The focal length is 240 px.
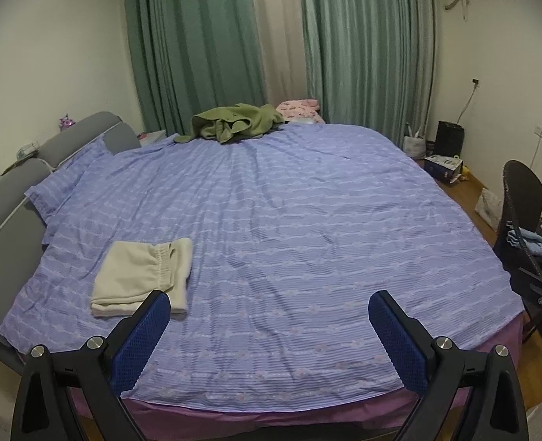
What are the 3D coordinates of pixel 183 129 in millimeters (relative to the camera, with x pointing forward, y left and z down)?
(2330, 932, -979)

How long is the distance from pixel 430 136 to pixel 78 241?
3.468 meters

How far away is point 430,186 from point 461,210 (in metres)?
0.207

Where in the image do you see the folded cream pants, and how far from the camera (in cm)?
(143, 277), 59.6 cm

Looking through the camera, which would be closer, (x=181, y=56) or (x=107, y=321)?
(x=107, y=321)

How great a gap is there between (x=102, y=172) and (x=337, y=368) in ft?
4.225

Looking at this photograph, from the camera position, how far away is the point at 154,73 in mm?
1932

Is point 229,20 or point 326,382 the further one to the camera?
point 229,20

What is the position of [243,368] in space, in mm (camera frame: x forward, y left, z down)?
(446, 59, 319)

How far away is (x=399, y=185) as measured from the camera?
968 mm

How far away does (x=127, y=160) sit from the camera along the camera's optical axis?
1.135 m

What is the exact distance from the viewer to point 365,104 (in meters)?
2.277

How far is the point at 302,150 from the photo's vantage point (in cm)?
128.1

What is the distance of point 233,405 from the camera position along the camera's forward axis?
1.271 ft

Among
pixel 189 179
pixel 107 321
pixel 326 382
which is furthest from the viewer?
pixel 189 179

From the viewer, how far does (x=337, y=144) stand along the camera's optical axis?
1364 mm

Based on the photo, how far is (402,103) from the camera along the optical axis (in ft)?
7.180

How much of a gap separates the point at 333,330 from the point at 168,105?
2529 mm
